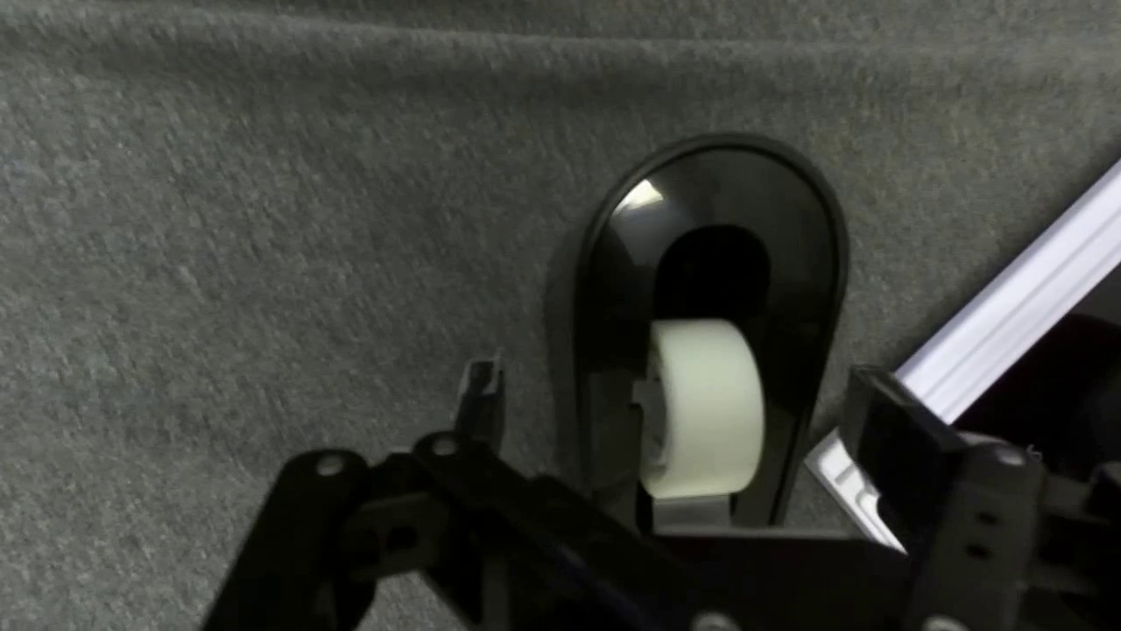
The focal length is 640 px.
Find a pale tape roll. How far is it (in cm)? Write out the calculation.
Position in the image: (698, 395)
Edges: (693, 320), (705, 495)
Size in pixels = √((705 − 693)² + (495 − 320)²) = 175 px
Actual size ≈ 4.2 cm
Distance from the camera = focal length × actual size ÷ size in pixels = 640 × 4.2 ÷ 175 = 15.4 cm
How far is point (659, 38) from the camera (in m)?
0.200
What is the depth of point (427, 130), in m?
0.186
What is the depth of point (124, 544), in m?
0.186
